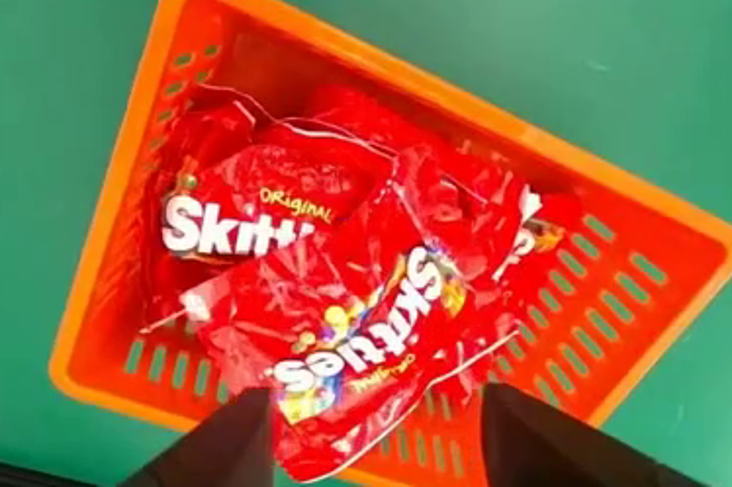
1. Distance from the jaw tips to the orange tray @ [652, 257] along the approach axis?
The orange tray is 78 mm ahead.
2. How far apart sideways are the gripper tips and the orange tray, and in what direction?
86 mm right, roughly.
